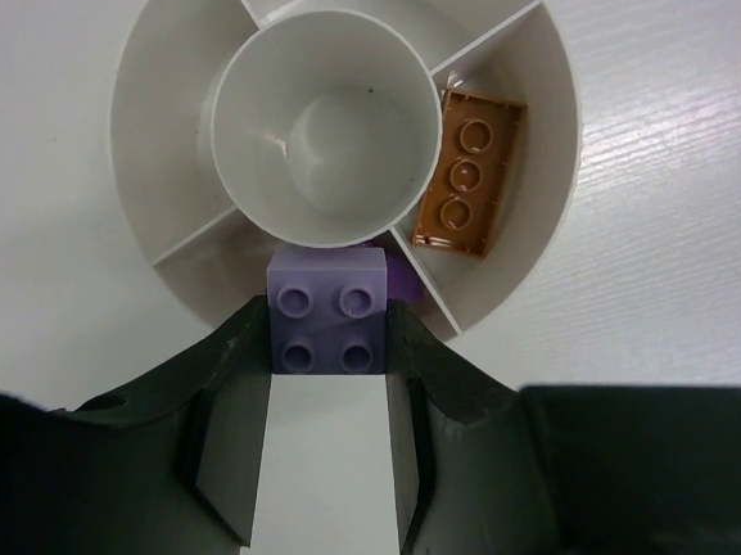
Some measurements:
the white divided bowl seen at (x=248, y=121) offset left or right: Left 25 mm
jaw tip to the purple lego seen at (x=325, y=292) distance: 17 mm
distance from fingertips to the orange lego seen at (x=462, y=198): 83 mm
